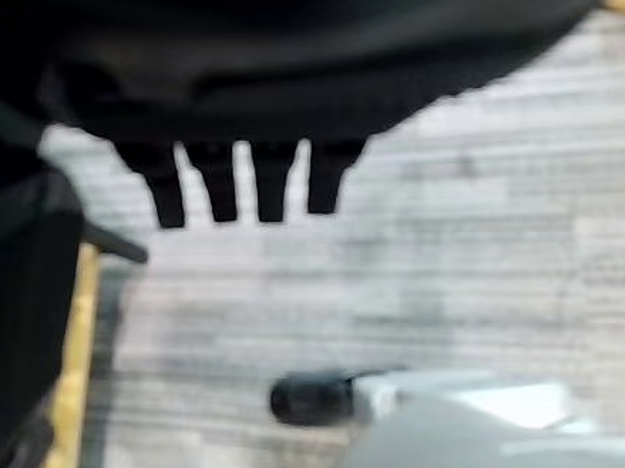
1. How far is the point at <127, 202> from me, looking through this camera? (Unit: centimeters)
63.6 cm.
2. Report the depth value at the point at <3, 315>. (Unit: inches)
3.0 in.
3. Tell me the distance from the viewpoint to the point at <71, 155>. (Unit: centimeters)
67.3 cm.
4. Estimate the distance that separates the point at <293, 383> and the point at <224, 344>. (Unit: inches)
4.2 in.
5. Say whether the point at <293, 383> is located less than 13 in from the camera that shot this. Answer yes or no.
No.
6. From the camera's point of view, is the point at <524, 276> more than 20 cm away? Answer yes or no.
Yes.
